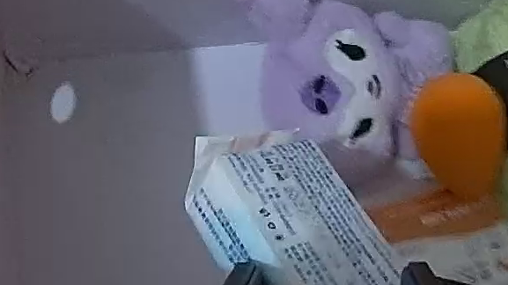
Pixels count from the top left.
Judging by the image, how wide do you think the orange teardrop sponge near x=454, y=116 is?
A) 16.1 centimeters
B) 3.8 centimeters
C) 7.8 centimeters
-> B)
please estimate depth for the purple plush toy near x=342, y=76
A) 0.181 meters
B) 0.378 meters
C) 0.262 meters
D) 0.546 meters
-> C)
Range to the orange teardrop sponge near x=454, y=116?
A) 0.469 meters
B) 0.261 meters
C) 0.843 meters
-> B)
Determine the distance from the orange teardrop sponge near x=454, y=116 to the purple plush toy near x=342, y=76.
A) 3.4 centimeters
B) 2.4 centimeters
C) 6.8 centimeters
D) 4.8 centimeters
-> D)
